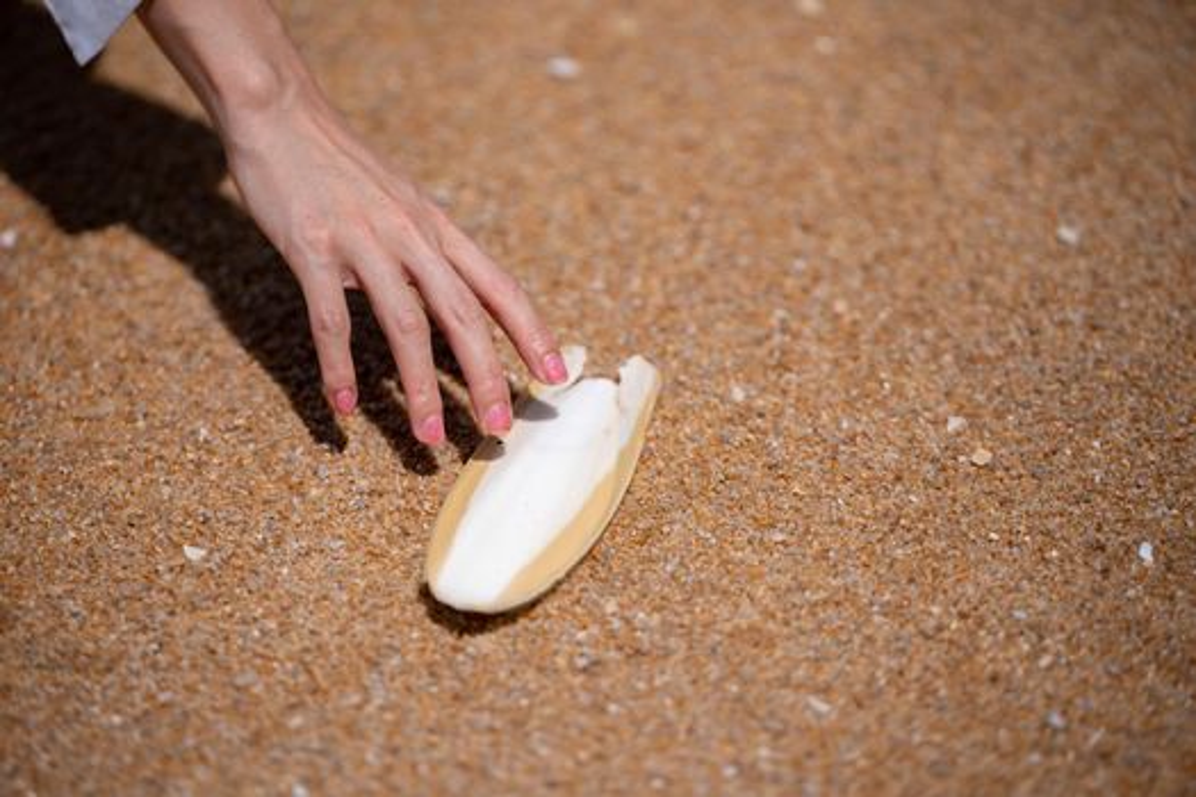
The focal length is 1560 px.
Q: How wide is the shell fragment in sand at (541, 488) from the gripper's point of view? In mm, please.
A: About 60 millimeters.
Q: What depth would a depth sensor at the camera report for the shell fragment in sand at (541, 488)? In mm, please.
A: 636 millimeters.
